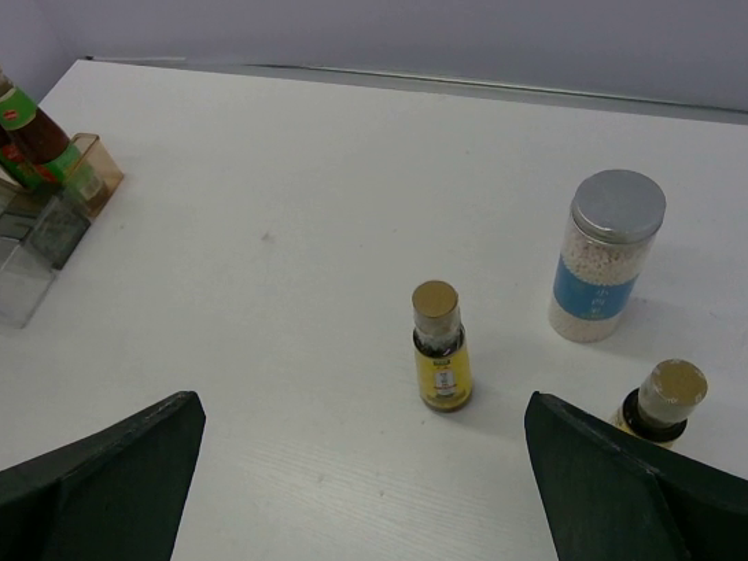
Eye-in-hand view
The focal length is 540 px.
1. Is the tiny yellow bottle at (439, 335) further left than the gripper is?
nope
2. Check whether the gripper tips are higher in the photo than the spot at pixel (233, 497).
yep
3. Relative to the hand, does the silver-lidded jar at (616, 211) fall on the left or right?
right
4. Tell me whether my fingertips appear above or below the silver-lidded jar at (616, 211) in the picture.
below
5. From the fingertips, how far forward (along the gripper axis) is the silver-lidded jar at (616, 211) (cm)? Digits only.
20.7
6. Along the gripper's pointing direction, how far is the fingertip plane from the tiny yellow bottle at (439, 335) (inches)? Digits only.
5.7
